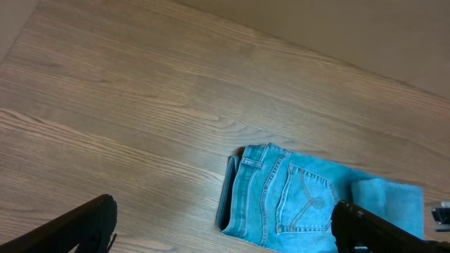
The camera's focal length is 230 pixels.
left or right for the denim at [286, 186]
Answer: right
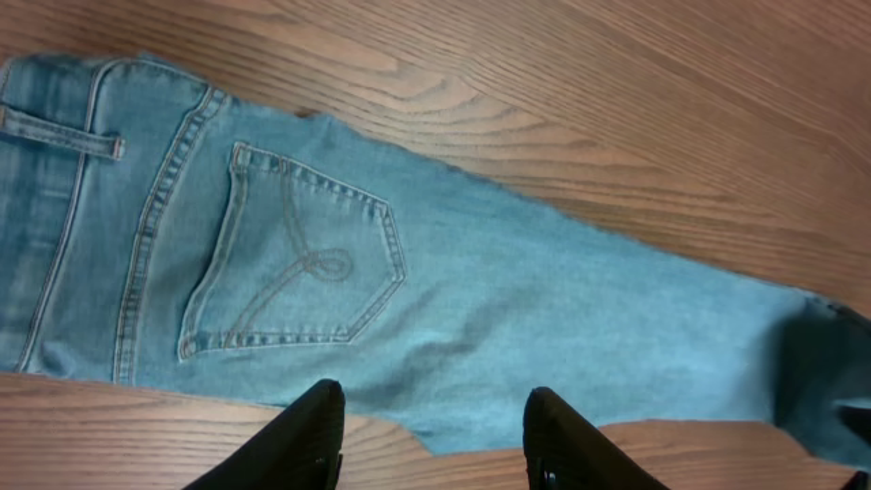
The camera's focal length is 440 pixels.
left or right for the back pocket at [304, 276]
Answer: left
